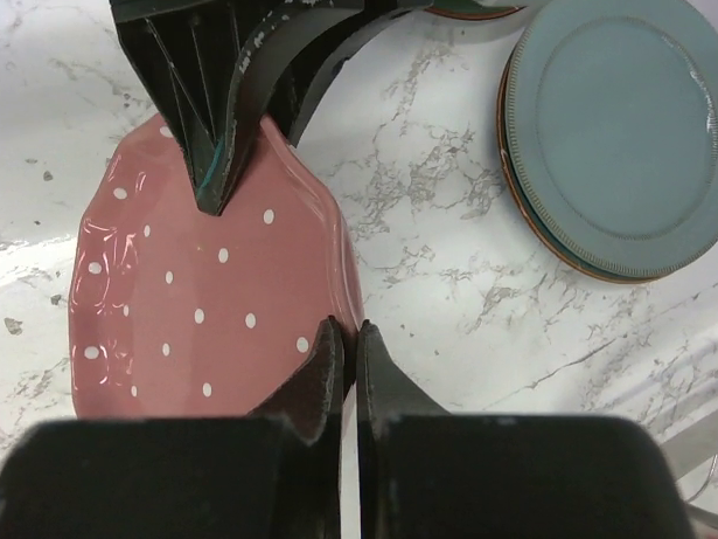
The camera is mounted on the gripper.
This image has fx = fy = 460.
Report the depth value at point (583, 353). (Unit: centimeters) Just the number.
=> 35.4
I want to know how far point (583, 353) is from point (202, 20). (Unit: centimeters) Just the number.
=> 34.0
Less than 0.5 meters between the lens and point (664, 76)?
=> Yes.
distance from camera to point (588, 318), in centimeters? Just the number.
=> 35.7
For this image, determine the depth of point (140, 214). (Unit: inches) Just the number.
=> 9.3
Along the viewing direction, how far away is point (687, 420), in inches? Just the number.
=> 15.0
